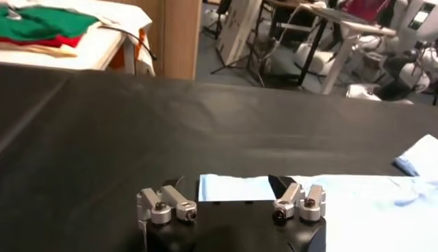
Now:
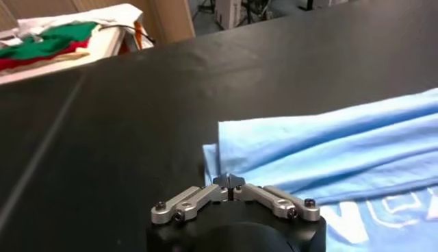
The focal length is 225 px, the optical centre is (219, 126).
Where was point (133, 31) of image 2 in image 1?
[136, 42]
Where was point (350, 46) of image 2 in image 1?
[380, 161]
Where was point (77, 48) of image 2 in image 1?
[63, 46]
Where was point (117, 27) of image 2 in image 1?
[120, 31]
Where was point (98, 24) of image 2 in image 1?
[99, 22]
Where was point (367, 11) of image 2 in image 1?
[390, 118]
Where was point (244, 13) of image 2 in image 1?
[247, 51]
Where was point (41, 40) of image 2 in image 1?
[18, 18]
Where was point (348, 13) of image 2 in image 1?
[373, 113]
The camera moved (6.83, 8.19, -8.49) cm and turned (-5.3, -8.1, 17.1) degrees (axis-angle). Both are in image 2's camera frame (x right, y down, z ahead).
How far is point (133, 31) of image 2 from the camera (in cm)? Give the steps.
Match in image 1: (136, 42)
Lens distortion: small
Without the rotation = (136, 42) rotated by (5.3, 8.1, -17.1) degrees = (145, 46)
Parallax in y = 46 - 31 = 15 px
Pixels from centre = 46 - 126 = -80 px
Depth = (focal length * move down - pixels from centre * move ahead) / parallax = (225 * 8.19 - (-80) * (-8.49)) / 15 = (1842.75 - 679.2) / 15 = 1163.55 / 15 = 77.6 cm
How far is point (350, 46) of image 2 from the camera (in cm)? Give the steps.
Match in image 1: (380, 161)
Lens distortion: small
Without the rotation = (380, 161) rotated by (5.3, 8.1, -17.1) degrees = (434, 83)
Parallax in x = 434 - 350 = 84 px
Pixels from centre = 434 - 219 = 215 px
Depth = (focal length * move right - pixels from centre * move ahead) / parallax = (225 * 6.83 - 215 * (-8.49)) / 84 = (1536.75 - (-1825.35)) / 84 = 3362.1 / 84 = 40.0 cm
